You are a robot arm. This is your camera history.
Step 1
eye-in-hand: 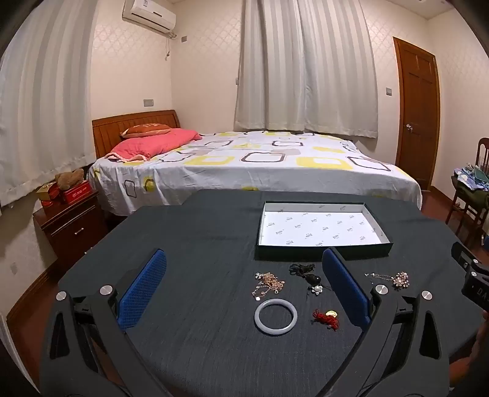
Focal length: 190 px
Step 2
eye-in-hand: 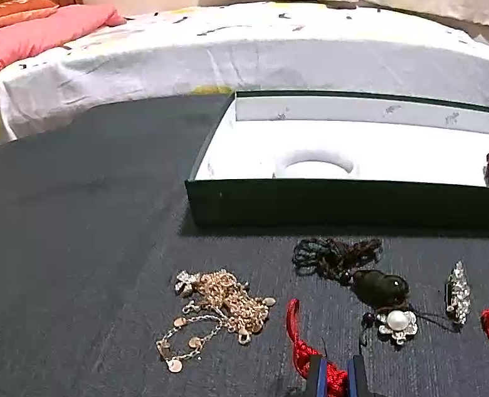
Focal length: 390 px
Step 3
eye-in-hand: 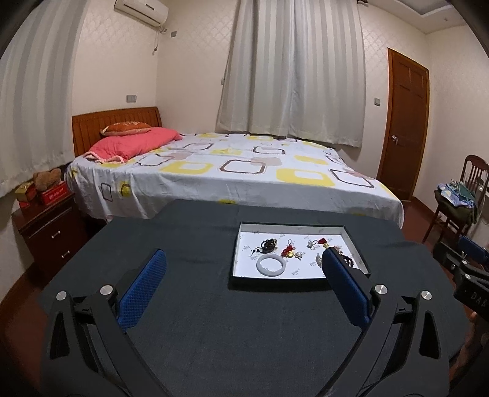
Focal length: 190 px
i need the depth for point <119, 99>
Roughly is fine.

About 141 centimetres

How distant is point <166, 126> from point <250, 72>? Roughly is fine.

About 122 centimetres

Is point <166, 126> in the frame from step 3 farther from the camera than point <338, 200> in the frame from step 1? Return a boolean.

True

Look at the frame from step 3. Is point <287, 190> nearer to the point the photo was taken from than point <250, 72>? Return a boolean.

True

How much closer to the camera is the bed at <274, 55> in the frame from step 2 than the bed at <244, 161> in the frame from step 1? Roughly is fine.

29 centimetres

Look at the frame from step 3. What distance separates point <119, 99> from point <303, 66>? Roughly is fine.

About 194 centimetres

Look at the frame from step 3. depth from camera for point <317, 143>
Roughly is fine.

About 193 centimetres

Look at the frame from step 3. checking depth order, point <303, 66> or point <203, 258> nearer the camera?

Point <203, 258>

